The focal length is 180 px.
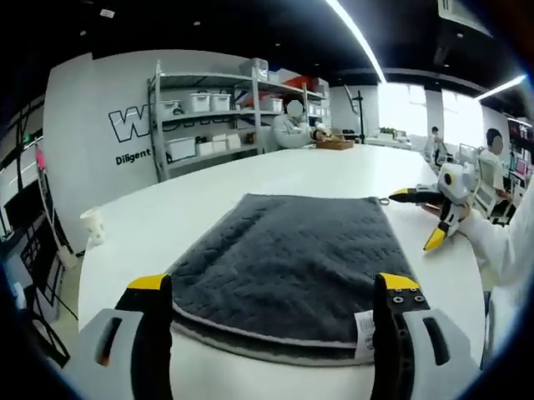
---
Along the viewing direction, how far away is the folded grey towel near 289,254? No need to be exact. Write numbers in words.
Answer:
twenty-five centimetres
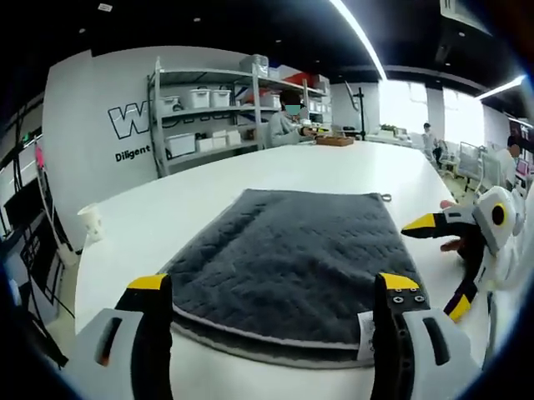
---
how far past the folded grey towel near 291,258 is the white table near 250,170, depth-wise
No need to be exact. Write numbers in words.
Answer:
fifty centimetres
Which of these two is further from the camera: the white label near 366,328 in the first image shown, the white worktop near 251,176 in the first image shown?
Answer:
the white worktop
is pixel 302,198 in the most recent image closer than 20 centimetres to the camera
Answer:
no
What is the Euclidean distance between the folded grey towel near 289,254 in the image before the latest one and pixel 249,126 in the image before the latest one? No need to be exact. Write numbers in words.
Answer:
three hundred thirty-one centimetres
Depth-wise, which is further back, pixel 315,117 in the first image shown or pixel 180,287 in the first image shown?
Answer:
pixel 315,117 in the first image shown
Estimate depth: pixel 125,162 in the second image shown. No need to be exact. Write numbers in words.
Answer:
one hundred seventy-four centimetres
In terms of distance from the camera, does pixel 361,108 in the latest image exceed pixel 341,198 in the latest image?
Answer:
yes
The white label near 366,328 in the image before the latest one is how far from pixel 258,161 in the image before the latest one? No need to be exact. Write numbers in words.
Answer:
one hundred two centimetres
